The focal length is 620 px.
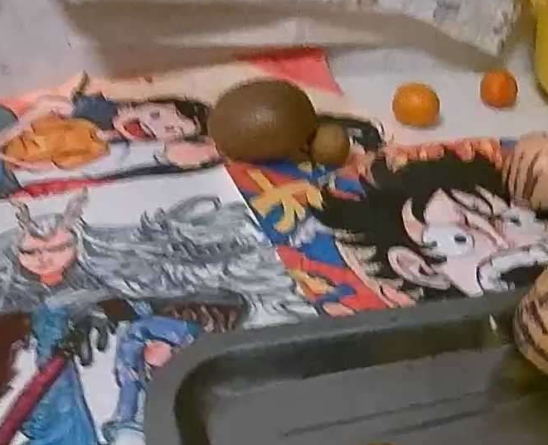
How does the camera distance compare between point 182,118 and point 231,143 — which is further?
point 182,118

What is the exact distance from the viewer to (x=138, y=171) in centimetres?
37.4

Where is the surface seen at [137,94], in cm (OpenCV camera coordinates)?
(-10.9, -10.3, 47.2)

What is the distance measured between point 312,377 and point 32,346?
11.3 cm

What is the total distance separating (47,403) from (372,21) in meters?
0.430

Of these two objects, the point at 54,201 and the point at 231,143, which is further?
the point at 231,143

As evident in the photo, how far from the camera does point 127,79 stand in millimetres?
480

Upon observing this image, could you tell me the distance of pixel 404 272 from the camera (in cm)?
30.2

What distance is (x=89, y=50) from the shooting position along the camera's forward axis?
459 millimetres

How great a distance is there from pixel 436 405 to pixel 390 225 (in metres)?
0.133

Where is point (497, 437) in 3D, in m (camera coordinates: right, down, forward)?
(0.084, 0.080, 0.210)

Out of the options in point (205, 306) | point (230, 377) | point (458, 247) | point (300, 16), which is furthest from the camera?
point (300, 16)

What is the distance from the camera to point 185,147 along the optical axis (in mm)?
411

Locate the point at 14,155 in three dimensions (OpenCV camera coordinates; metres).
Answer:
(-0.175, -0.049, 0.387)

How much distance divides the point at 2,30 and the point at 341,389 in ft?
1.232

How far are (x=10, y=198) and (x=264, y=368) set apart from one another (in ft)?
0.663

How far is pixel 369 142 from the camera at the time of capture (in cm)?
43.2

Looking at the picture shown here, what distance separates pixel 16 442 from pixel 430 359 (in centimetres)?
16.8

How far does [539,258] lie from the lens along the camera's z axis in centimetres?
31.6

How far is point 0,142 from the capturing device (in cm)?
39.7

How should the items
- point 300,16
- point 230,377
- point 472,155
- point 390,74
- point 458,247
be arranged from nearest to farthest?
point 230,377
point 458,247
point 472,155
point 300,16
point 390,74

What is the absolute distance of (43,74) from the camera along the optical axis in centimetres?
45.6

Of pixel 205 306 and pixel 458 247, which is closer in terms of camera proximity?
pixel 205 306
